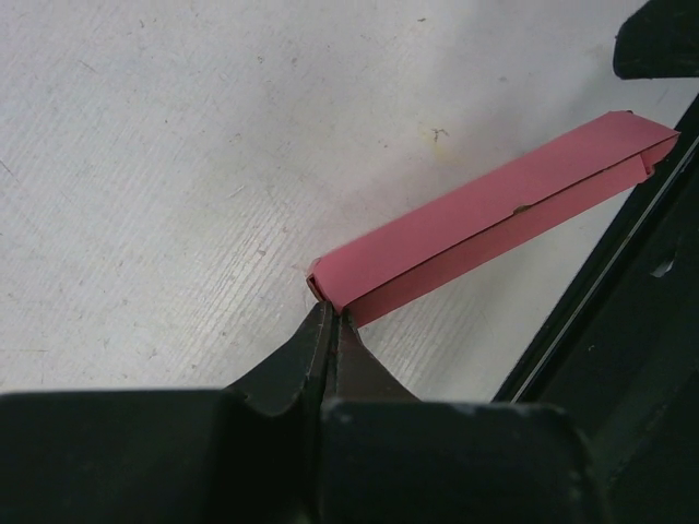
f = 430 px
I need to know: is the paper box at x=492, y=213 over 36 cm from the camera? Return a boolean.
False

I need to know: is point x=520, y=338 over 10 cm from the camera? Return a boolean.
True

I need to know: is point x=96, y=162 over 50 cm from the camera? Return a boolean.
False

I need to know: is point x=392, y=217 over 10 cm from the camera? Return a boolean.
True

